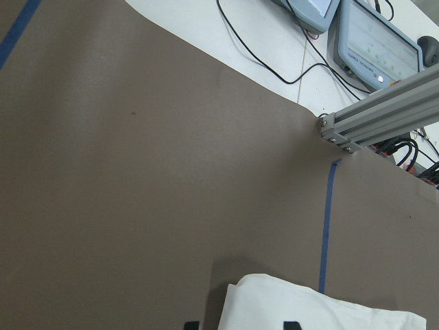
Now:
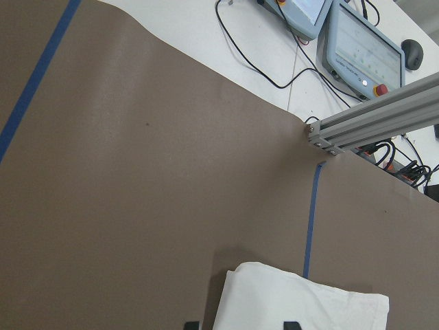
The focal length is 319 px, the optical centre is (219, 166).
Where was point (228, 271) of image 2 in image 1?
[230, 285]
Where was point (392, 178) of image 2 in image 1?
[415, 179]
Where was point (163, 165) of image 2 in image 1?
[152, 160]
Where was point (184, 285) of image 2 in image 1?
[176, 302]
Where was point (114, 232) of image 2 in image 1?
[90, 238]
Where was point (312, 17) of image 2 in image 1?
[321, 9]
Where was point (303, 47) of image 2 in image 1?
[313, 41]
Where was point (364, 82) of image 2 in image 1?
[380, 78]
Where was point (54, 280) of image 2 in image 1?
[12, 295]
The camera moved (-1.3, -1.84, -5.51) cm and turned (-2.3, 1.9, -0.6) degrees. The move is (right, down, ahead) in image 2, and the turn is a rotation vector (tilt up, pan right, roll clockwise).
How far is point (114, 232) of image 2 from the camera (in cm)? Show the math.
Same point in image 1: (90, 238)
Lens distortion: small
Without the rotation = (90, 238) rotated by (2.3, -1.9, 0.6) degrees = (78, 224)
Shift in x = 78 − 114 = -36 px
Pixels from centre = 78 − 219 = -141 px
Depth = (focal length × move right − pixels from centre × move ahead) ÷ shift = (319 × (-1.3) − (-141) × (-5.51)) ÷ (-36) = (-414.7 − 776.91) ÷ (-36) = -1191.61 ÷ (-36) = 33.1 cm
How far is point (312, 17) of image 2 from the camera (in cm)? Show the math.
Same point in image 1: (321, 9)
Lens distortion: small
Without the rotation = (321, 9) rotated by (2.3, -1.9, 0.6) degrees = (313, -4)
Shift in y = -4 − 17 = -21 px
Pixels from centre = -4 − 166 = -170 px
Depth = (focal length × move down − pixels from centre × move ahead) ÷ shift = (319 × (-1.84) − (-170) × (-5.51)) ÷ (-21) = (-586.96 − 936.7) ÷ (-21) = -1523.66 ÷ (-21) = 72.6 cm
